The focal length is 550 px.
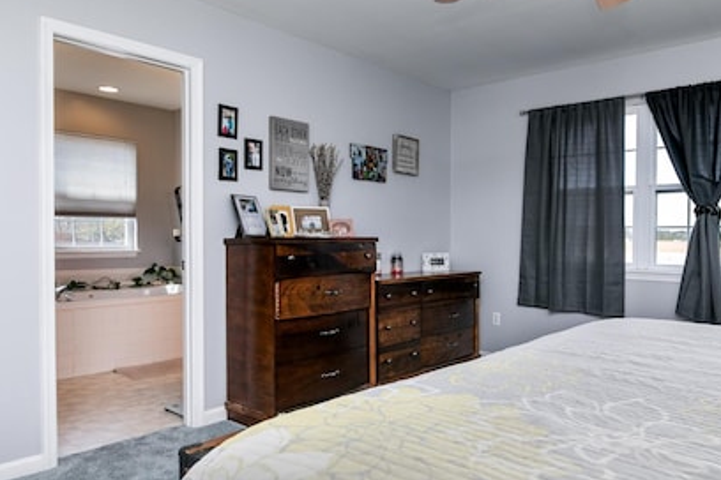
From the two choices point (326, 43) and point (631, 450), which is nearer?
point (631, 450)

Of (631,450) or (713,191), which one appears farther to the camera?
(713,191)

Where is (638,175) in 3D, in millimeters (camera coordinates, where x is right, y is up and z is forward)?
(2161, 488, 4299)

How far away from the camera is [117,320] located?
4.98m

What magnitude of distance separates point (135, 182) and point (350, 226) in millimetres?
2883

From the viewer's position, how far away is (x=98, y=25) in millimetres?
3003

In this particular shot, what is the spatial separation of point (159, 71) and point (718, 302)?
4.69 m

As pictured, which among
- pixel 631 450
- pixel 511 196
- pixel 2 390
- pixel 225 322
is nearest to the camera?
pixel 631 450

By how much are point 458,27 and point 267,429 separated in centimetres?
339

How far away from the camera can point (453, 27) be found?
3834 millimetres

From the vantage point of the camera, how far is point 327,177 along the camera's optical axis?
414cm

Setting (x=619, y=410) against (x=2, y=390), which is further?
(x=2, y=390)

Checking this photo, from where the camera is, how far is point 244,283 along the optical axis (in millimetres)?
3328

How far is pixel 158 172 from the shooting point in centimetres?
618

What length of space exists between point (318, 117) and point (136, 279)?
9.70ft

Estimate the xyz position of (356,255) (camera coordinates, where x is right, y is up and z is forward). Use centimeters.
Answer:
(-3, -11, 362)

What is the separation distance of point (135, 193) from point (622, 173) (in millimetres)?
4725

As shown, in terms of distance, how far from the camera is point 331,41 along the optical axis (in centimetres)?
411

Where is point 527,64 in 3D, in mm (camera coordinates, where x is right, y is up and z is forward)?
(1354, 1407, 4586)

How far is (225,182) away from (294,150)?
631 millimetres

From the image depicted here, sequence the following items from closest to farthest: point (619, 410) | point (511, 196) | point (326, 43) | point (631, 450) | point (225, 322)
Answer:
point (631, 450) → point (619, 410) → point (225, 322) → point (326, 43) → point (511, 196)

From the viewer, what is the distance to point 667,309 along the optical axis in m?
4.06

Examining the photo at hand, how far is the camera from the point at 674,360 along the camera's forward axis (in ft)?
5.66
